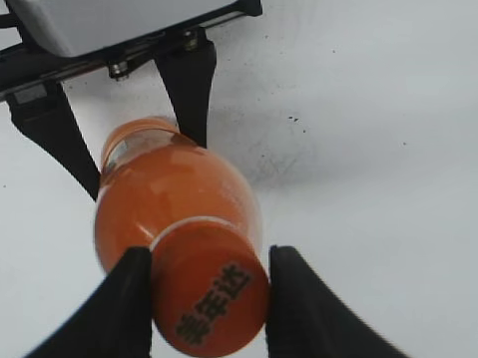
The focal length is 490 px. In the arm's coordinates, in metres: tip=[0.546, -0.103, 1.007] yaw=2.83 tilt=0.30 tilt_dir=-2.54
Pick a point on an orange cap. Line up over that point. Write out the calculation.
Orange cap: at (210, 299)
Going straight down, the gripper lands at: (212, 289)
Offset right in the image ≈ -0.003 m
Offset up in the image ≈ 0.004 m
Image right, in the arm's axes = (cos(yaw), sin(yaw)) = (cos(2.83), sin(2.83)) = (-0.952, 0.307)
Image up, in the arm's axes = (-sin(yaw), cos(yaw)) = (-0.307, -0.952)
Move = offset right × image right + offset up × image up = -0.003 × (-0.952, 0.307) + 0.004 × (-0.307, -0.952) = (0.002, -0.005) m
Goal = tip + move = (0.546, -0.103) + (0.002, -0.005) = (0.548, -0.108) m
Distance to move = √(0.002² + (-0.005)²) = 0.005 m
Lined up before the move (within 0.02 m)? 0.005 < 0.02, so yes
